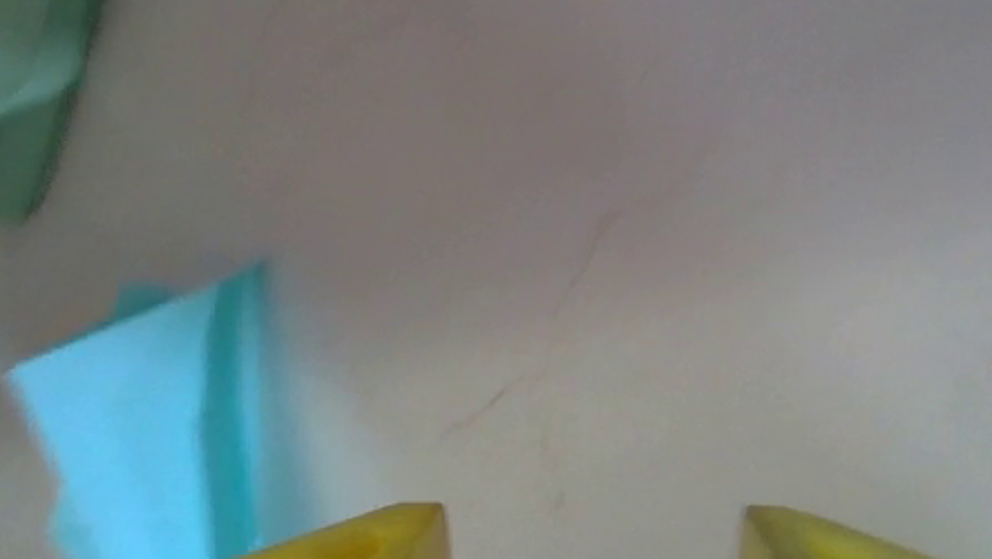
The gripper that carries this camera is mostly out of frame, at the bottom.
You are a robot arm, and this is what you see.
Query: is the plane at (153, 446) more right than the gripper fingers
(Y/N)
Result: N.
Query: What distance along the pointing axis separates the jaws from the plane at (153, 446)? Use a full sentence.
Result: The axial distance from the jaws to the plane at (153, 446) is 6.3 in.
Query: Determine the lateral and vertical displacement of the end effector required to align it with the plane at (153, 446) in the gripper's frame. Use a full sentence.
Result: The alignment correction needed for the plane at (153, 446) in the gripper frame is 5.9 in to the left and 4.9 in down.
